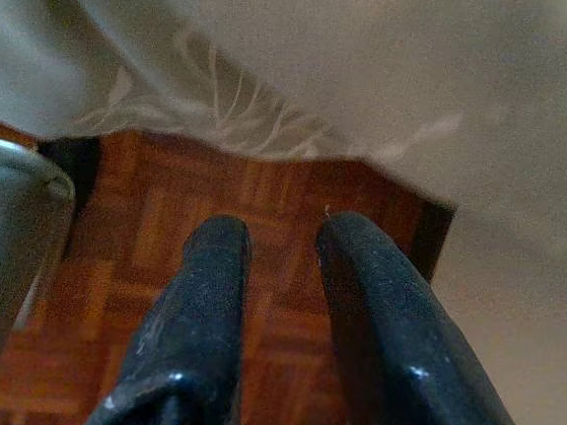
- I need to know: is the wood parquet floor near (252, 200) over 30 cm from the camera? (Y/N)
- Y
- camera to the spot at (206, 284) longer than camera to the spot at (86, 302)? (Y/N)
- N
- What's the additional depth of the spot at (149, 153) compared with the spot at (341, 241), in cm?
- 54.6 cm
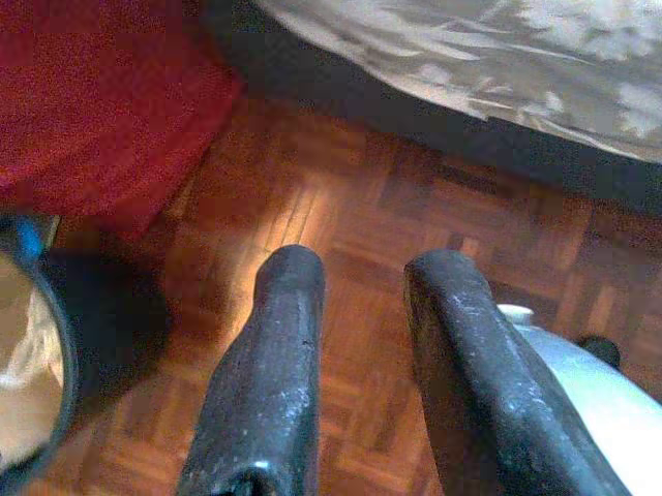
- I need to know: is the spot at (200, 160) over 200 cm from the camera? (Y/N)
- N
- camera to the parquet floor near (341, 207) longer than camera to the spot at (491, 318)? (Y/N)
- Y
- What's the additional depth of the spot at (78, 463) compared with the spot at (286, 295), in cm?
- 62.1 cm
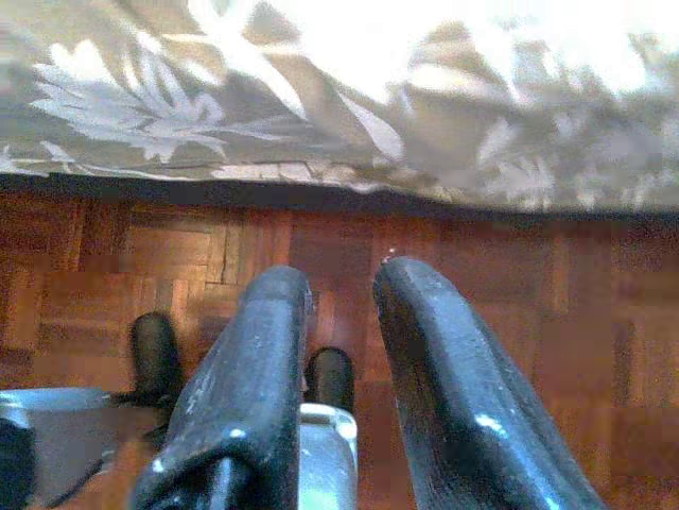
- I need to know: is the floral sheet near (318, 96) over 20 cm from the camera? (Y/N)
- Y
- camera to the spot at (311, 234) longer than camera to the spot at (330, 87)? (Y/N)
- Y
